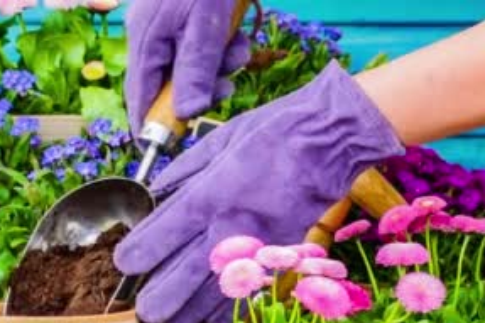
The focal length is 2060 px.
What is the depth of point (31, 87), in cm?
153.9
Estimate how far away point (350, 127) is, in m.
1.331
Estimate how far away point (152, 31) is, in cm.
144.6
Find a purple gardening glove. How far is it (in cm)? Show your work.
Location: (250, 191)
Edges: (139, 296), (365, 97)
Span in pixels = √((365 − 139)² + (296 − 97)²) = 301 px
Actual span ≈ 19.7 cm
Depth = focal length × actual span / span in pixels = 2060 × 19.7 / 301 = 134.8 cm
